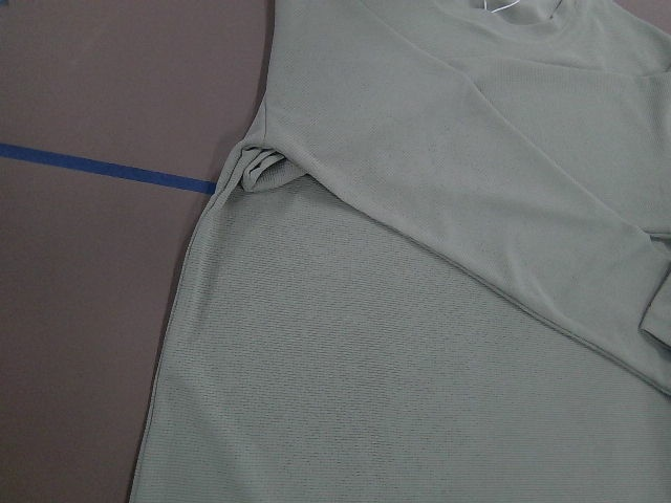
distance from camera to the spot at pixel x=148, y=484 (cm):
31.5
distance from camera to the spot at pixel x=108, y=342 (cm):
33.2
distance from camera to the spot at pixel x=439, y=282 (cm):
40.7
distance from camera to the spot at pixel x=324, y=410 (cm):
35.7
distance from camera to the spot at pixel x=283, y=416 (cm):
34.9
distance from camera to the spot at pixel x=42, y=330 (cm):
32.3
